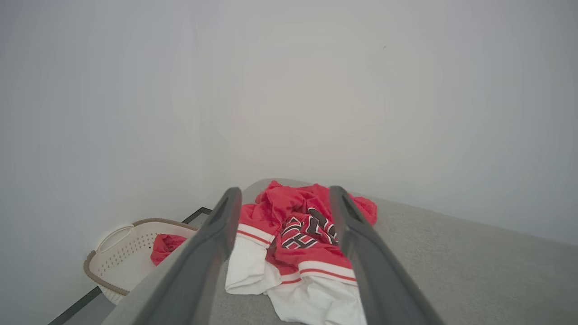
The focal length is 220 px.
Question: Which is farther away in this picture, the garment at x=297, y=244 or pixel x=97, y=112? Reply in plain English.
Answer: My answer is pixel x=97, y=112.

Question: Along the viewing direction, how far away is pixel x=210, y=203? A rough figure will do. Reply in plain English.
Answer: Roughly 0.94 metres from the viewpoint.

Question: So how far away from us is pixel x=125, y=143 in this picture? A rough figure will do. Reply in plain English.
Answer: Depth: 0.61 metres.

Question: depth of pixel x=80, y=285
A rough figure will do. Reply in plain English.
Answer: The camera is 0.56 metres from pixel x=80, y=285.

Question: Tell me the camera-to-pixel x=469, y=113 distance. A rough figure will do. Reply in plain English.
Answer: Looks like 0.53 metres.

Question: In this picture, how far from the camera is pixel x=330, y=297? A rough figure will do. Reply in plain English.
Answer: Around 0.24 metres.

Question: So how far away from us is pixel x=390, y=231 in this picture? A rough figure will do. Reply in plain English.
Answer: I'd estimate 0.36 metres.

